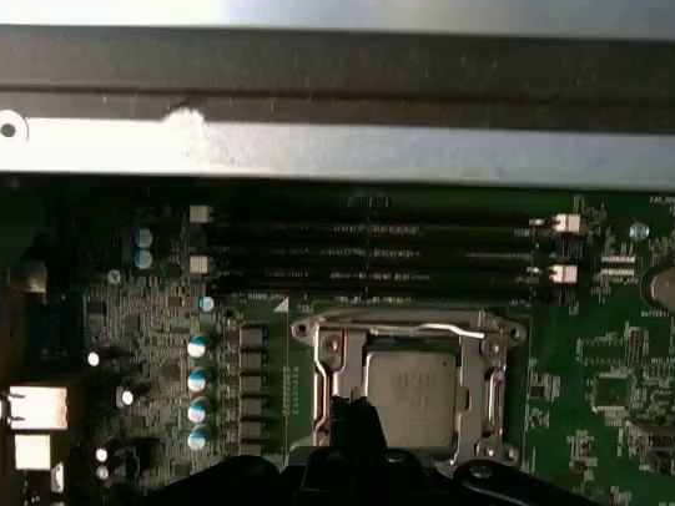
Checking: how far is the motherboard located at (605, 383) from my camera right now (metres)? Its depth is about 0.224 m.
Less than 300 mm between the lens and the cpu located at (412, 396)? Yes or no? yes
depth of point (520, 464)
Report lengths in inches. Maybe 8.9 in.
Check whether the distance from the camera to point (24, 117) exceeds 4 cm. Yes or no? yes
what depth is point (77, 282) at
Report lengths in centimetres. Maybe 21.5 cm.
